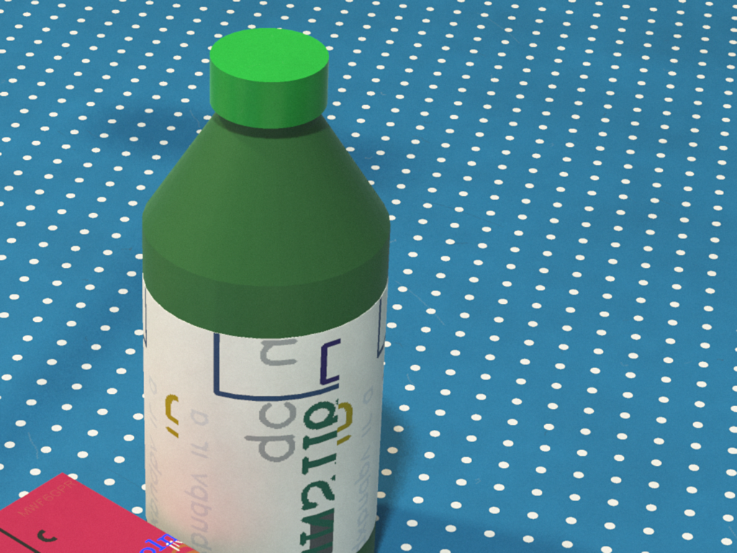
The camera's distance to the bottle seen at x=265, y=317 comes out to 60.1 centimetres.
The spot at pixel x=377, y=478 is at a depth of 66.4 centimetres.
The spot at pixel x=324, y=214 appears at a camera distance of 60.1 centimetres.
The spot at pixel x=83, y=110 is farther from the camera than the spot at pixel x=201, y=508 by 26.4 centimetres.
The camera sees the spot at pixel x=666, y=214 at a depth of 85.3 centimetres.
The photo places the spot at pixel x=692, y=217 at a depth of 85.1 centimetres.
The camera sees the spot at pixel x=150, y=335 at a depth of 62.7 centimetres.
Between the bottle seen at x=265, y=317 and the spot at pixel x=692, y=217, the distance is 28.9 centimetres.
